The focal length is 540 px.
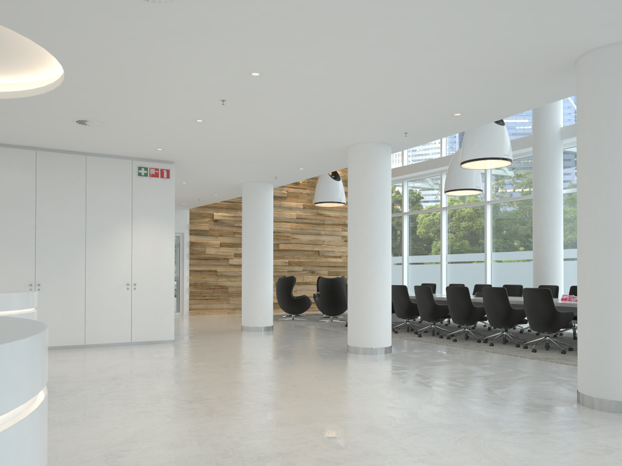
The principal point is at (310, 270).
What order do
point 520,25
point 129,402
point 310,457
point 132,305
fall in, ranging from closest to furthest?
point 310,457 → point 520,25 → point 129,402 → point 132,305

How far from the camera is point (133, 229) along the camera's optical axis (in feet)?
29.1

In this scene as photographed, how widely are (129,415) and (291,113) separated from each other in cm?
394

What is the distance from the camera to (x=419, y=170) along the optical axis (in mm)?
16203

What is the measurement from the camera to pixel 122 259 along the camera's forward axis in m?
8.78

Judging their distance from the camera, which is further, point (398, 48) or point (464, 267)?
point (464, 267)

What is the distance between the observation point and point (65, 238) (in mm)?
8369

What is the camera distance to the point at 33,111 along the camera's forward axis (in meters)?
6.42

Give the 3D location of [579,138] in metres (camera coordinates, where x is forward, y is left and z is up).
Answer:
(4.83, -2.40, 1.18)

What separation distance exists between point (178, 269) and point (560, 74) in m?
12.3

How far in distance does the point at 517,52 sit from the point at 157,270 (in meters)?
6.46

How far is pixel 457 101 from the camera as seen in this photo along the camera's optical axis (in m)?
6.04

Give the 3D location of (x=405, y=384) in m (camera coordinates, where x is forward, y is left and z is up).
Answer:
(5.67, -0.99, -1.20)

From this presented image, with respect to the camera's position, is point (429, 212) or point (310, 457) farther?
point (429, 212)

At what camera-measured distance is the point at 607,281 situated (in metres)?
4.54

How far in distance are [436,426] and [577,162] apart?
2.72 metres

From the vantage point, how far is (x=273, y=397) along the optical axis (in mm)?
5060

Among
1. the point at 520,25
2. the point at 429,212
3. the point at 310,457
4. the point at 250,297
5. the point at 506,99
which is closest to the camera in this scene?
the point at 310,457

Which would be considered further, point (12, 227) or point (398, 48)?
point (12, 227)

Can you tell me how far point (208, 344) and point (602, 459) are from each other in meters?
6.58

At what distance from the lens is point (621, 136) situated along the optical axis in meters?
4.49

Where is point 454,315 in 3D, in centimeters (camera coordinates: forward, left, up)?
(941, -250, -80)

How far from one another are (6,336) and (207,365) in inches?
224
